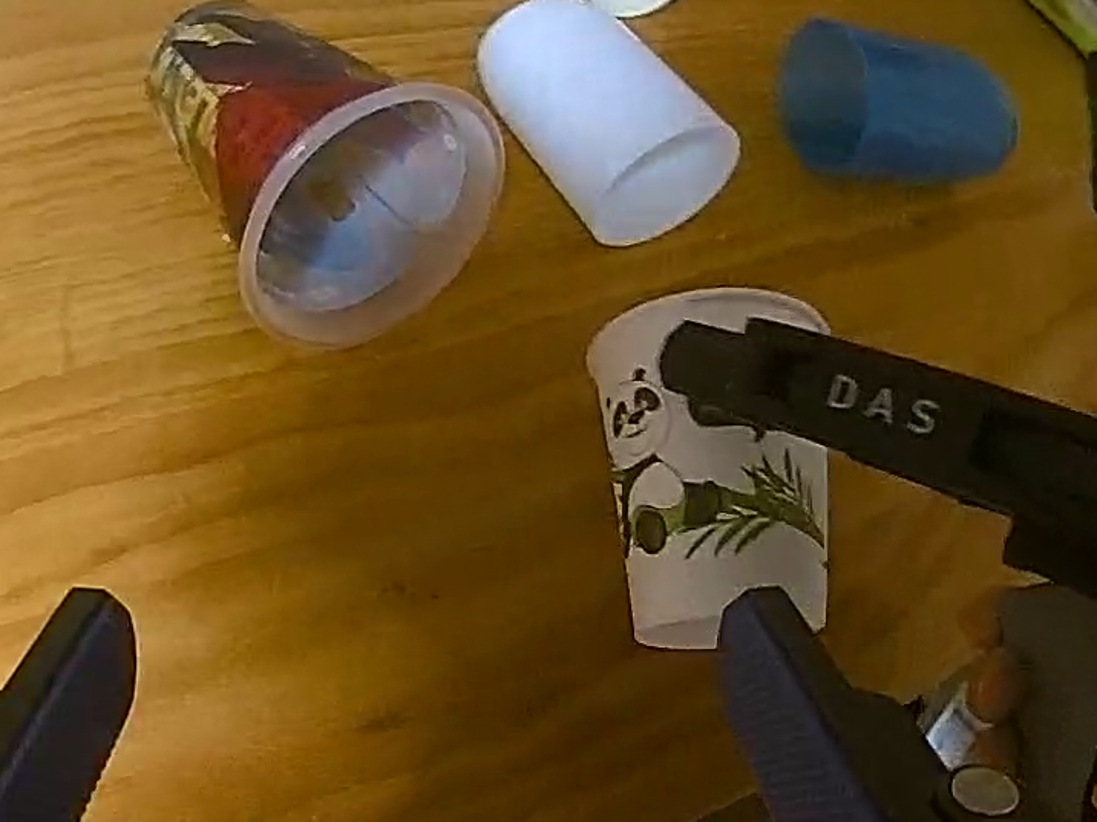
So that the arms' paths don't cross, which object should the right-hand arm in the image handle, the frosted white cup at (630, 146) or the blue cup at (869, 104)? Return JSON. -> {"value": "the blue cup"}
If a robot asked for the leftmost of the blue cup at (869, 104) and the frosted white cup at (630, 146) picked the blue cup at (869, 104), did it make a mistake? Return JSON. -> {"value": "yes"}
